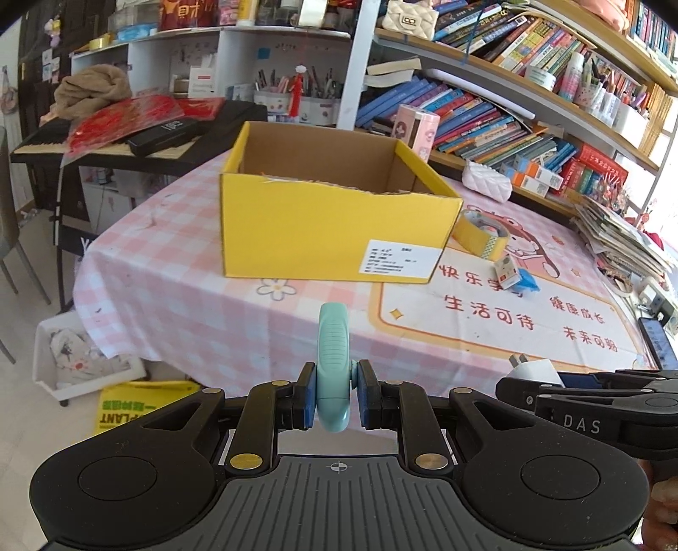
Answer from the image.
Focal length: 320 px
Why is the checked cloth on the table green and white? The checked cloth is actually pink and white, not green and white.
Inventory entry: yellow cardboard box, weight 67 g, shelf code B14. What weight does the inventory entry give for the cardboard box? 67 g
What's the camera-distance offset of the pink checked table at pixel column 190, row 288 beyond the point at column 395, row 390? around 20.7cm
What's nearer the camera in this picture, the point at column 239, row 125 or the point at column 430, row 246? the point at column 430, row 246
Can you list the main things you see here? There is a yellow cardboard box on a table with a checked cloth, shelves of books, a stack of papers, a phone, a white tub on the floor, and a black gripper holding a mint-green object.
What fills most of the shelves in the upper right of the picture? Those shelves are mostly filled with rows of books.
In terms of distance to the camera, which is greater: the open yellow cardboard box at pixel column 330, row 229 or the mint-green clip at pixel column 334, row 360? the open yellow cardboard box
